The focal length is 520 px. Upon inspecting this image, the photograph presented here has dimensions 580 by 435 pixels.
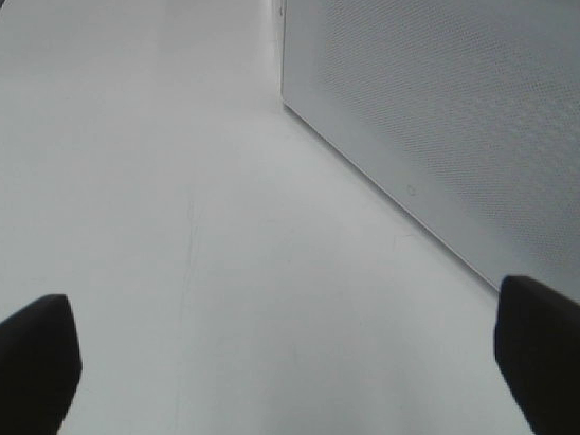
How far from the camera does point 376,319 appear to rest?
389mm

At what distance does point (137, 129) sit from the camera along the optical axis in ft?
1.672

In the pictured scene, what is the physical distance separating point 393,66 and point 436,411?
24.0cm

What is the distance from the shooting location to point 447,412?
0.350 meters

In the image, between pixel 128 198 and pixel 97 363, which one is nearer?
pixel 97 363

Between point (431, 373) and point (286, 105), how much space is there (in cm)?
29.6

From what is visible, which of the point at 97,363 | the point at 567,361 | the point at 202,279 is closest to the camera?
the point at 567,361

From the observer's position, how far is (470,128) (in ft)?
1.144

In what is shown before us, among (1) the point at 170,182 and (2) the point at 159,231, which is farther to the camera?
(1) the point at 170,182

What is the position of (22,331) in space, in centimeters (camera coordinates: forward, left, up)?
(10.0, 5.0, -2.1)

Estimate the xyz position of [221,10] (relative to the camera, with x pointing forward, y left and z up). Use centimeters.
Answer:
(63.9, 8.5, 25.7)

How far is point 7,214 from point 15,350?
1.303 ft

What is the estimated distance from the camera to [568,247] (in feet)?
1.081

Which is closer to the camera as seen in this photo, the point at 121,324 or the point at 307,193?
the point at 121,324

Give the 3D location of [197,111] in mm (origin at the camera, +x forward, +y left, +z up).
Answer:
(527, 94, 108)

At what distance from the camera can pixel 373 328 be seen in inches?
15.14

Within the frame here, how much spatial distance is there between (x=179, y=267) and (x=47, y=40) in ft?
1.179

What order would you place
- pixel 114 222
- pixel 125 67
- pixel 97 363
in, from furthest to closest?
pixel 125 67 → pixel 114 222 → pixel 97 363

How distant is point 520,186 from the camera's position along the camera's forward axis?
338 millimetres

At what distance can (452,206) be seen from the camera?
402 mm

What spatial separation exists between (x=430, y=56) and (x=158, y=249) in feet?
0.831

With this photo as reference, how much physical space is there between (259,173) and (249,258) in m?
0.093

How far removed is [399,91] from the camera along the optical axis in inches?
15.20
